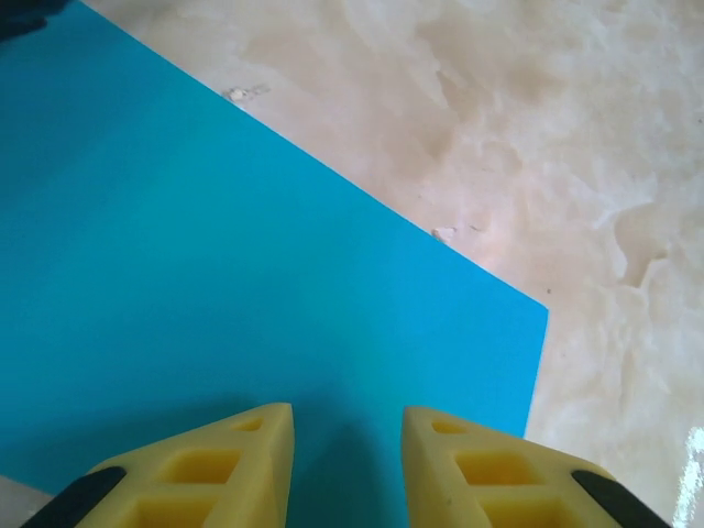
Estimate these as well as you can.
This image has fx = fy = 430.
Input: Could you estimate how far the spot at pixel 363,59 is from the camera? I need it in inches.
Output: 5.5 inches
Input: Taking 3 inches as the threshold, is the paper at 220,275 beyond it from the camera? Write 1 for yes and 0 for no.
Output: 1
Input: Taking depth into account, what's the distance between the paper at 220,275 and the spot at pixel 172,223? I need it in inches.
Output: 0.7 inches
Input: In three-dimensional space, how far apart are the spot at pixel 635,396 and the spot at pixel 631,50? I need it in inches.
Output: 6.6 inches
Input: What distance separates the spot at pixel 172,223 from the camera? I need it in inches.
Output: 4.1 inches
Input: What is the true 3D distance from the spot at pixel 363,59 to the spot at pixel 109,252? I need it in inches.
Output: 3.8 inches
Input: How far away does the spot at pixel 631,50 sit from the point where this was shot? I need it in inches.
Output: 8.3 inches
